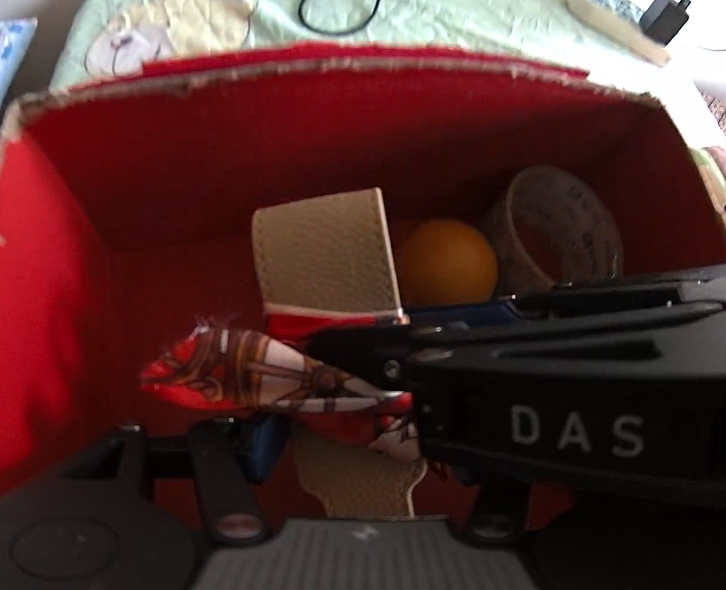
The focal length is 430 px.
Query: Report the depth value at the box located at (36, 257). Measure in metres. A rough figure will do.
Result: 0.12 m
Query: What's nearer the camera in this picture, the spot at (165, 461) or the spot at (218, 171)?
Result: the spot at (165, 461)
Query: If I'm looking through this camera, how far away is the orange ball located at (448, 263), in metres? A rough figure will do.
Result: 0.20 m
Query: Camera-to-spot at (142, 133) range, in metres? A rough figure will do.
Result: 0.14 m
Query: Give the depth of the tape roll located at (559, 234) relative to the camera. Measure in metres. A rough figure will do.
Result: 0.27 m
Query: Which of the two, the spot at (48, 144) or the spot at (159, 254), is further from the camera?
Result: the spot at (159, 254)
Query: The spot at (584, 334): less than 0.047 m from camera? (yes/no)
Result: no
